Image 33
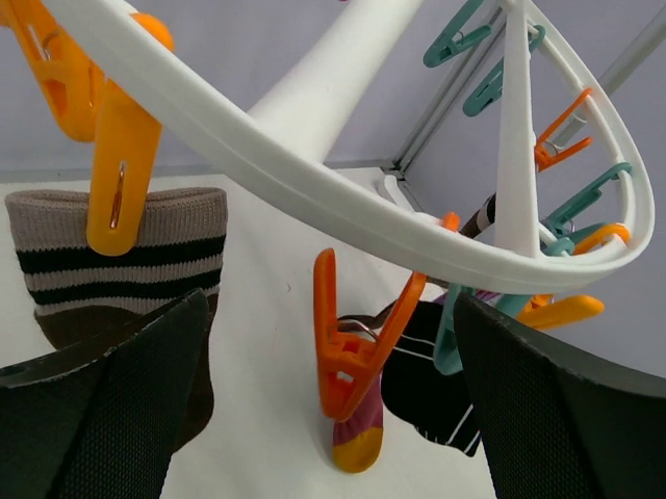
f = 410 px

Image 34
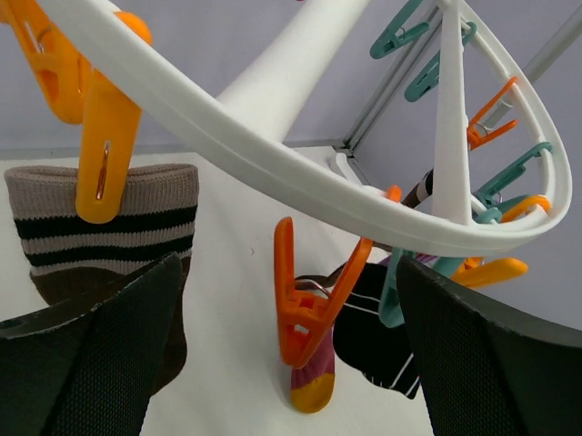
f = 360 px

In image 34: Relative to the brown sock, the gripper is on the right.
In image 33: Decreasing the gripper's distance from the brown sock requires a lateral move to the left.
